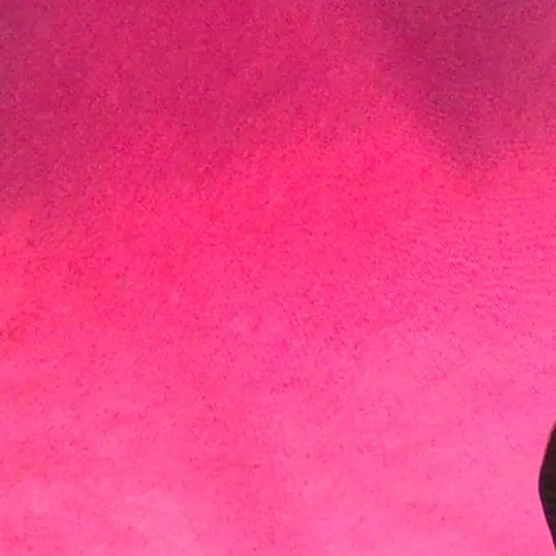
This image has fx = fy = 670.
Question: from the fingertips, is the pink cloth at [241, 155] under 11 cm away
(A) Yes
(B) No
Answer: (A)

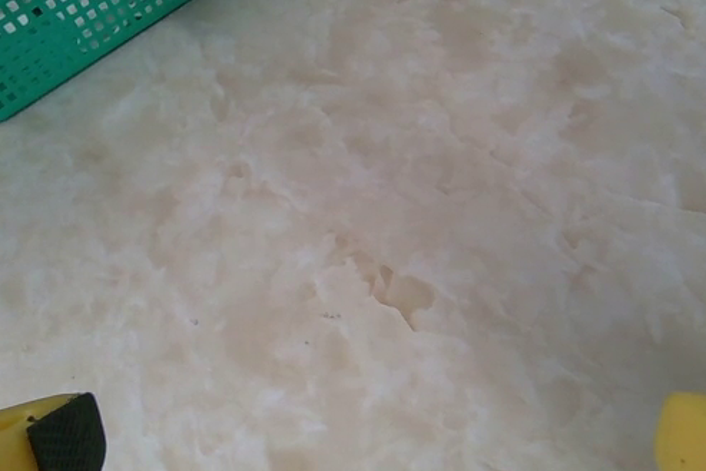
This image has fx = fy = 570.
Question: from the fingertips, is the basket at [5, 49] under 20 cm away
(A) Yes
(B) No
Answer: (B)

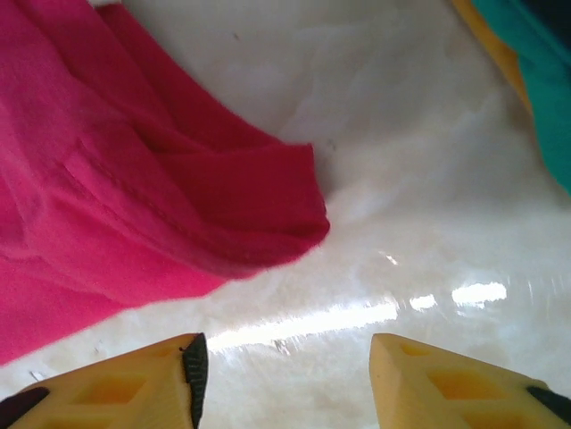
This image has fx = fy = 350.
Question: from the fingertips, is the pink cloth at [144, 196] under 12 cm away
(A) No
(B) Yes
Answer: (B)

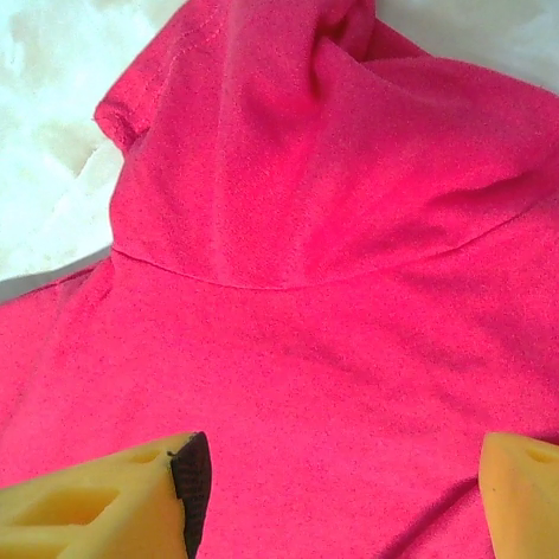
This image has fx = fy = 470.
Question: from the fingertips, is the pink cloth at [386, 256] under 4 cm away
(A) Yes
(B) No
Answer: (B)

